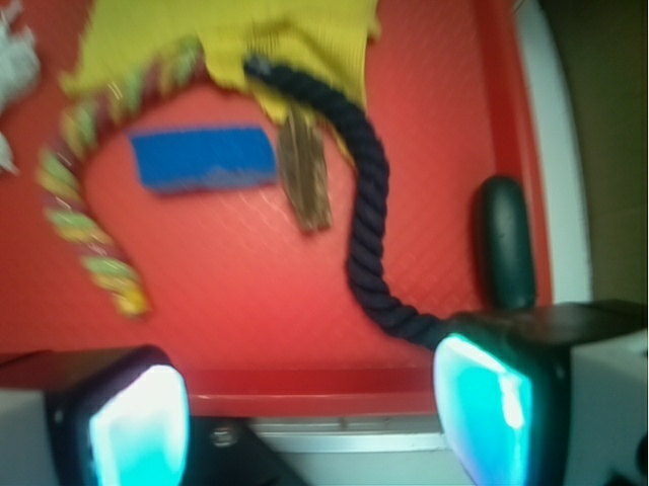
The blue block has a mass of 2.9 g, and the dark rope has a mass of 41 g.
> In this picture, how far from the camera is pixel (213, 158)? Give it in millimetres. No need to be exact. Leave out the unit.
163
> Distance of the spot at (203, 159) from the lens? Give it in millimetres. No need to be exact. Leave out the unit.
162
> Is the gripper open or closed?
Open
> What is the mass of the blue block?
The blue block has a mass of 2.9 g.
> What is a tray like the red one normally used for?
Holding or carrying things
> Give me the range from the camera to the tray at (255, 335). Give it in millimetres. No need to be exact. Leave out the unit.
170
> So how far is the spot at (203, 159) from the tray at (255, 335)? Give it in millimetres. No need to be exact. Leave out the unit.
92
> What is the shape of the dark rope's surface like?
Twisted, with spiral ridges
